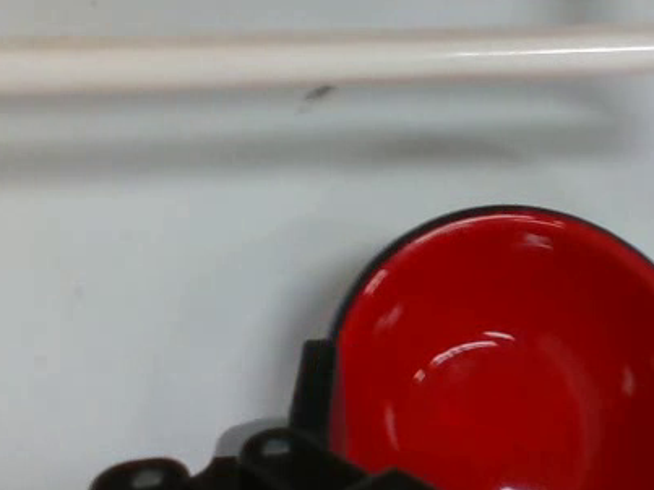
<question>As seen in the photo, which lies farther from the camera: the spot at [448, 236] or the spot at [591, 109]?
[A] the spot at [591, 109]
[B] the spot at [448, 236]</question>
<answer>[A] the spot at [591, 109]</answer>
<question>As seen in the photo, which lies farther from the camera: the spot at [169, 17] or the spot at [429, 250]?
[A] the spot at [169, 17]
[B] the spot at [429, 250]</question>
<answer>[A] the spot at [169, 17]</answer>
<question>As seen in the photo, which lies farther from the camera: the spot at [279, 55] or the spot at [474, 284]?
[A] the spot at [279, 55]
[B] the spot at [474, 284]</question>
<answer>[B] the spot at [474, 284]</answer>
